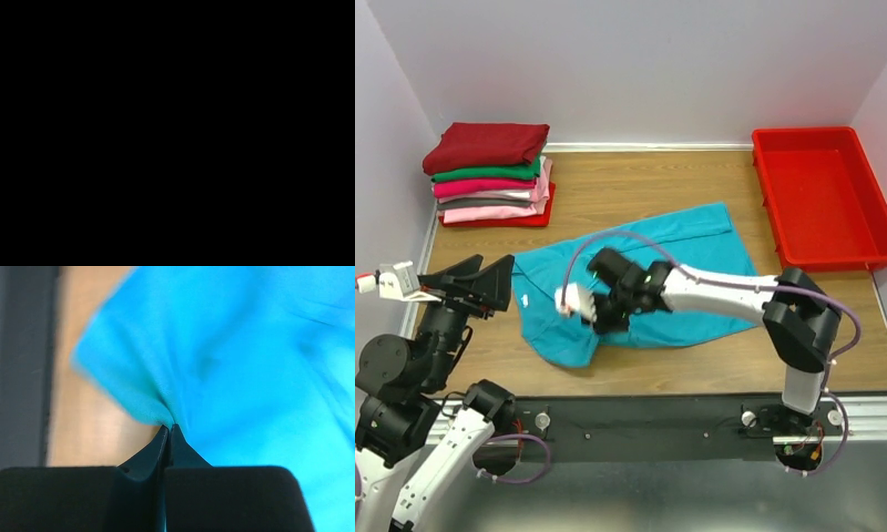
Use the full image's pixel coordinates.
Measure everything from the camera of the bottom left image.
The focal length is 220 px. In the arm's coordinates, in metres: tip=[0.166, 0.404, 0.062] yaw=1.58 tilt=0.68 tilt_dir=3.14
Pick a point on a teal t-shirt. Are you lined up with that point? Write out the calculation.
Teal t-shirt: pixel (233, 365)
Spot straight below the gripper: (171, 416)
Offset right in the image ≈ 0.051 m
Offset up in the image ≈ 0.042 m
Image right, in the arm's axes = (cos(yaw), sin(yaw)) = (cos(1.58), sin(1.58)) = (-0.009, 1.000)
Image up, in the arm's axes = (-sin(yaw), cos(yaw)) = (-1.000, -0.009)
Move = offset right × image right + offset up × image up = 0.051 × (-0.009, 1.000) + 0.042 × (-1.000, -0.009) = (-0.042, 0.051) m
New position = tip + move = (0.166, 0.404) + (-0.042, 0.051) = (0.124, 0.455) m
Length of the move = √((-0.042)² + 0.051²) = 0.066 m
Lined up (within 0.02 m)? 0.066 ≥ 0.02, so no
